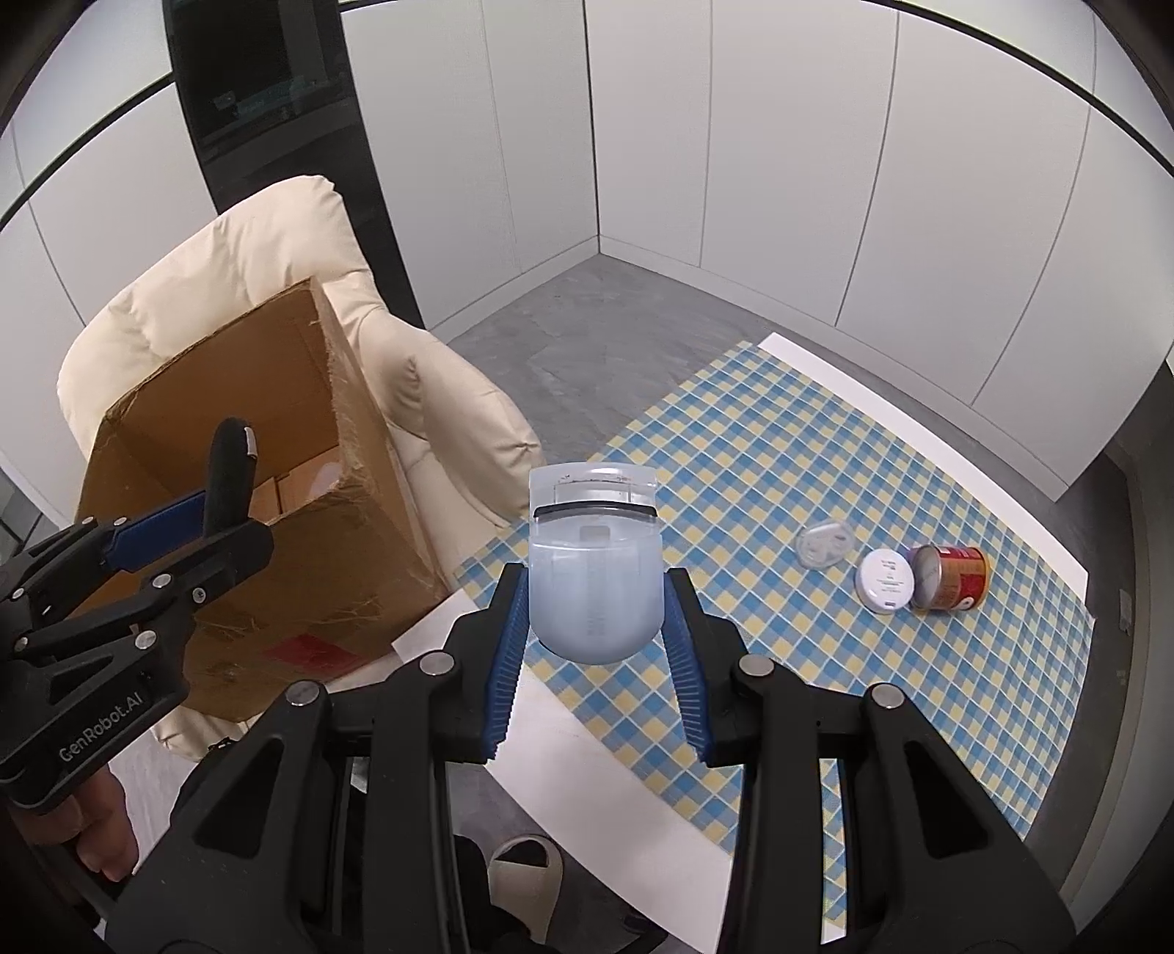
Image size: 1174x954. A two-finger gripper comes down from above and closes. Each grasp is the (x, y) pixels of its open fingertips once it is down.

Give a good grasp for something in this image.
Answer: [[807, 518], [841, 575]]

